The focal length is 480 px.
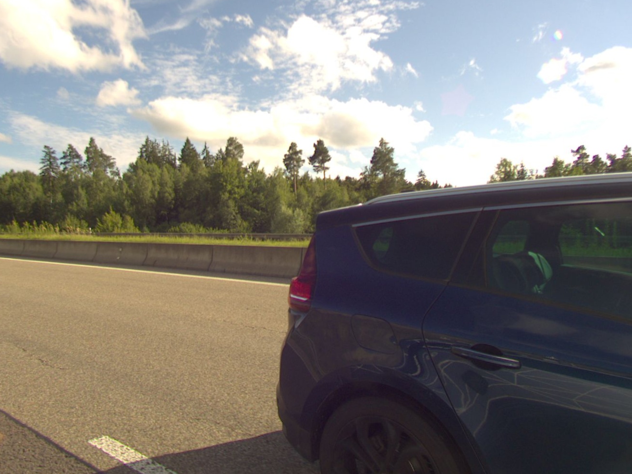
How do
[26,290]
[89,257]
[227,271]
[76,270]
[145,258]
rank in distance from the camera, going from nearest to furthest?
[26,290] < [227,271] < [76,270] < [145,258] < [89,257]

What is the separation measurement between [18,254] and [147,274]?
13287mm

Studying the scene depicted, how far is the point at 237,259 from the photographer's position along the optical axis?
46.3ft

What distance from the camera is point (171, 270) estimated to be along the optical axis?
50.4 feet

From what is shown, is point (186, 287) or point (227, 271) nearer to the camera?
point (186, 287)

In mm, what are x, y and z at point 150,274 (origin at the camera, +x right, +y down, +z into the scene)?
(-5046, 1105, 14142)

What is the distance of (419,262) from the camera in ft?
7.01

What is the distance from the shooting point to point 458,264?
3055mm

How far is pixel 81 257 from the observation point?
757 inches

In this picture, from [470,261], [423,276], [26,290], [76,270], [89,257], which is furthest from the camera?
[89,257]

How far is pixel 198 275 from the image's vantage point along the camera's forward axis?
1364 cm

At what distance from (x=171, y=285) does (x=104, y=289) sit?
1.55m

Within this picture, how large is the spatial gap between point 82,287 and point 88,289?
15.8 inches

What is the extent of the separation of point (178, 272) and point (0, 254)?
1581 centimetres

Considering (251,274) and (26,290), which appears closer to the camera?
(26,290)

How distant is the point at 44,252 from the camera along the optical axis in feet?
70.1

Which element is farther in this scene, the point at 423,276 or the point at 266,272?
the point at 266,272

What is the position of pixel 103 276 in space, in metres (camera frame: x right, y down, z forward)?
(-6.16, 1.13, 13.39)

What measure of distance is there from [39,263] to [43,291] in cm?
1008

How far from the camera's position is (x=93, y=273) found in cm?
1446

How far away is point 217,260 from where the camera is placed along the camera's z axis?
14.7 meters

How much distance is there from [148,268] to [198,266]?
2.34m

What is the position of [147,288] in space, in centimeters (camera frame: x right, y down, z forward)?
(-394, 117, 1087)
